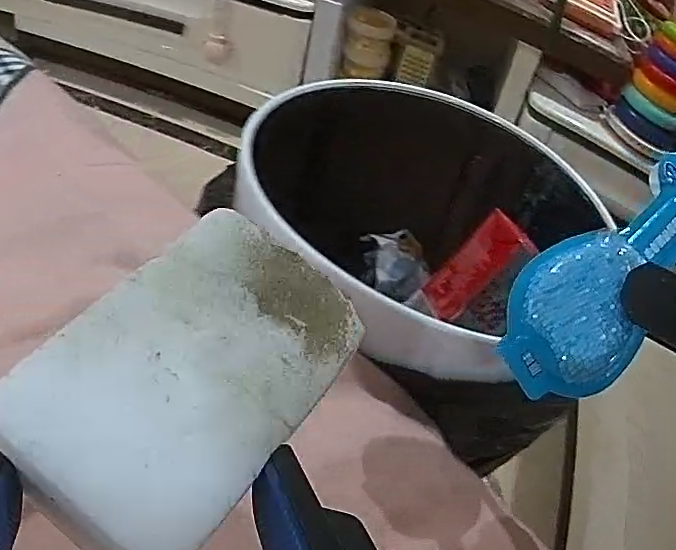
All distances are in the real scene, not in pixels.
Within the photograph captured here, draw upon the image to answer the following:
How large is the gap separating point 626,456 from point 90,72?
1280 millimetres

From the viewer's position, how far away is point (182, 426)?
0.11m

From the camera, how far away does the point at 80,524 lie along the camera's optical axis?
92 millimetres

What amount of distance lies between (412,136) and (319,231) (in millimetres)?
85

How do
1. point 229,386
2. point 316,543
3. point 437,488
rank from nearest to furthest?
point 316,543 < point 229,386 < point 437,488

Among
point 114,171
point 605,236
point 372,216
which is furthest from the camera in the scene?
point 372,216

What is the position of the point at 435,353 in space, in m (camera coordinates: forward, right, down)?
(0.223, 0.036, 0.027)

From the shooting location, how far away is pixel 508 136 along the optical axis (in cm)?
36.1

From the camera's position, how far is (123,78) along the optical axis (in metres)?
1.25

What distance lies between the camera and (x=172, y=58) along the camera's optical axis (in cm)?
115.7

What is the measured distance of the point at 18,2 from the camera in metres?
1.17

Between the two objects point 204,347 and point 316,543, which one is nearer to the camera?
point 316,543

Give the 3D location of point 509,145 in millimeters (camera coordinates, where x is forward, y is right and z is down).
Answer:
(362, 108, -77)

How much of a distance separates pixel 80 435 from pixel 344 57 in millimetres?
1106

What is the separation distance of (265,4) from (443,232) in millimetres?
810

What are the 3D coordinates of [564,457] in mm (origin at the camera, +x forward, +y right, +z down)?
(827, 343, 247)

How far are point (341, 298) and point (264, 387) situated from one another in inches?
1.23

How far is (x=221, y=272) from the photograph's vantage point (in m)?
0.13

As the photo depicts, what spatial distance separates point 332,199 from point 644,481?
2.148 ft

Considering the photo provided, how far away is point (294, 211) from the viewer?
1.213 ft

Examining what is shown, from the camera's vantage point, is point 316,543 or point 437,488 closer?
point 316,543

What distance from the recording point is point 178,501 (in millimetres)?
98
